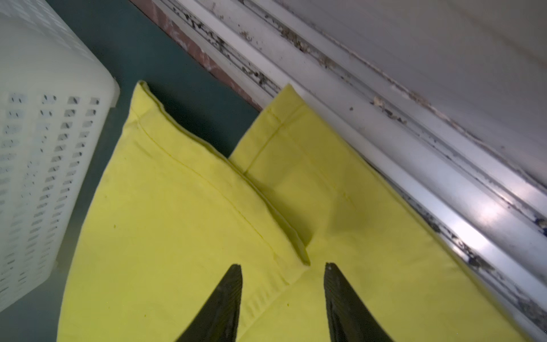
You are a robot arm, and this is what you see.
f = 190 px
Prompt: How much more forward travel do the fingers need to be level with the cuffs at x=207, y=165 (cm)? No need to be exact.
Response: 6 centimeters

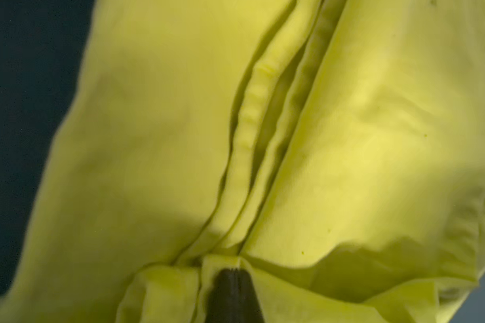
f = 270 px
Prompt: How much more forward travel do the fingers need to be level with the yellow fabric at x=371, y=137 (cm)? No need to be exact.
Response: 3 centimeters

